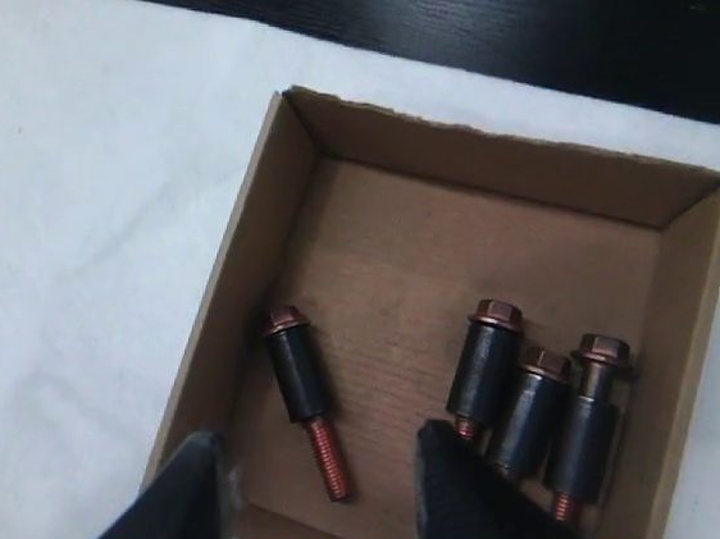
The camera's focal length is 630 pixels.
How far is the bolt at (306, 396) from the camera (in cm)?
23.6
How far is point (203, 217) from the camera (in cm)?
27.7
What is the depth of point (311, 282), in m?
0.257
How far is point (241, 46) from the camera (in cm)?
28.9
